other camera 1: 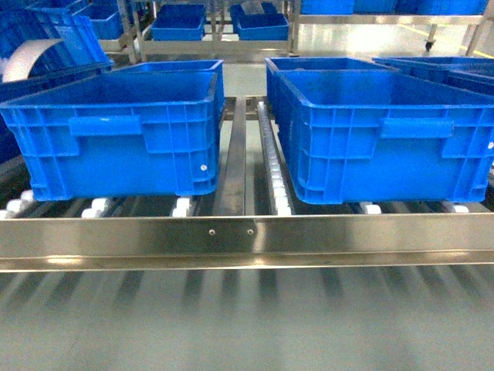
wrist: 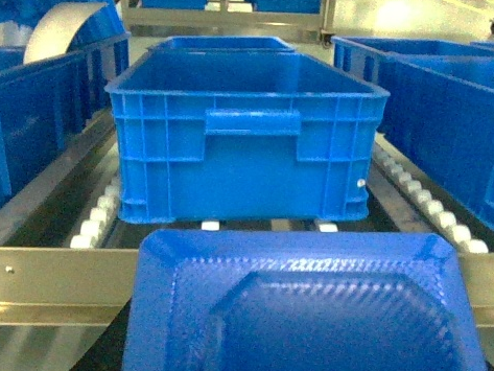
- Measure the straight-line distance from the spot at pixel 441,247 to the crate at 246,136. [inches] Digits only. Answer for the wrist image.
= 15.4
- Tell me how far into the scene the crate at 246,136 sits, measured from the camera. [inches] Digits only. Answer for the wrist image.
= 18.4
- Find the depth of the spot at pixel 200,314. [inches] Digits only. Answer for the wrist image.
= 3.0
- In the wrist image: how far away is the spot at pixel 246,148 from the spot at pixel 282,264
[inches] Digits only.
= 15.5
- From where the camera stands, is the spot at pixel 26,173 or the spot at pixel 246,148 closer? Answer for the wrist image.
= spot at pixel 246,148
